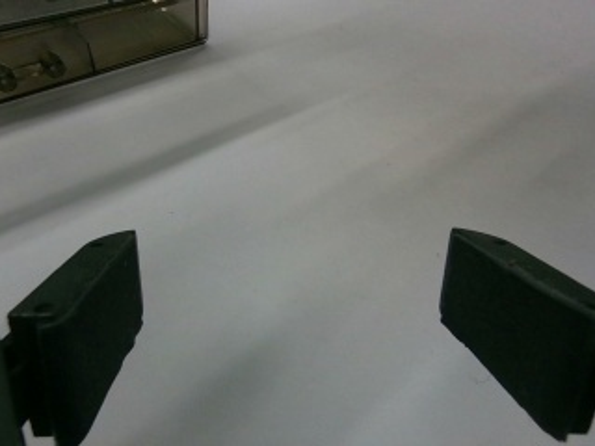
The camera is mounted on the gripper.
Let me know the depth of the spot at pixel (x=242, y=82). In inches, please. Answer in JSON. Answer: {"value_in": 10.2}
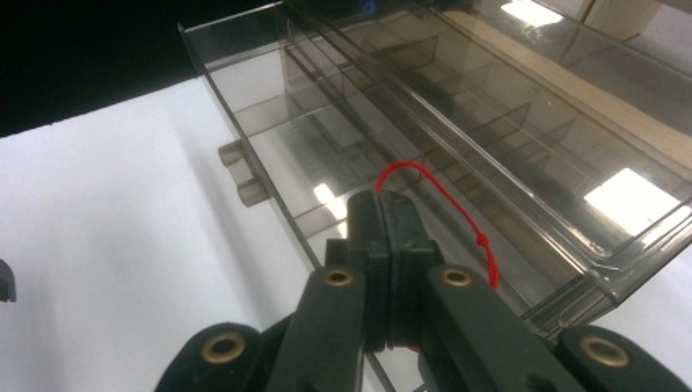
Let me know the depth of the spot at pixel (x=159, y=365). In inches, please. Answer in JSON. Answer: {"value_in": 7.3}
